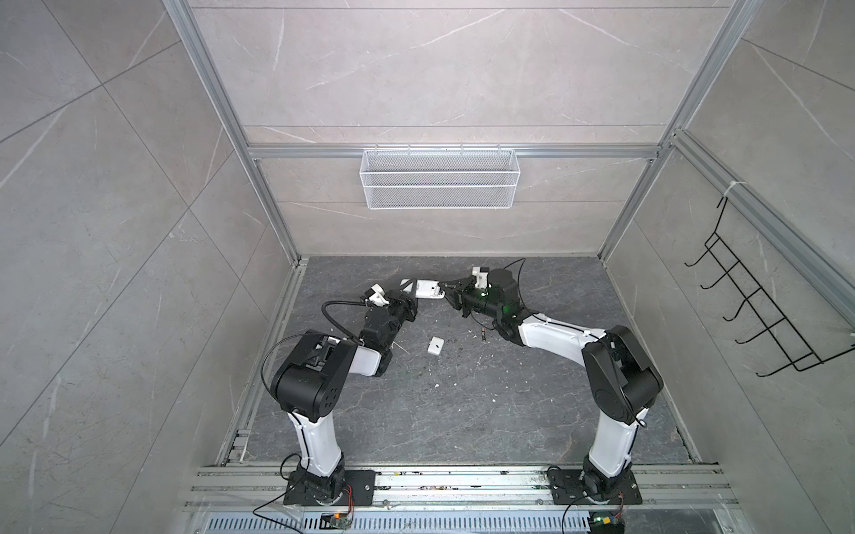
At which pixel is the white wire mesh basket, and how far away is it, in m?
(392, 185), 1.014 m
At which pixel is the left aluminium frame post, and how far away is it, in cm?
(221, 96), 80.9 cm
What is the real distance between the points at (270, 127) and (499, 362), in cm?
92.6
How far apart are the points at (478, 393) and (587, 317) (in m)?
0.46
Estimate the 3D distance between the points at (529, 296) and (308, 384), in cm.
81.3
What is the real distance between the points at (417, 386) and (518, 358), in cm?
31.0
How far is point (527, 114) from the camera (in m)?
0.87
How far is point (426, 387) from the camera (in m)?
0.91
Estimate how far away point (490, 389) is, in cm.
90.5
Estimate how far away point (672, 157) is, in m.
0.93
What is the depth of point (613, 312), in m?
1.07
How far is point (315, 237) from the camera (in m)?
1.21
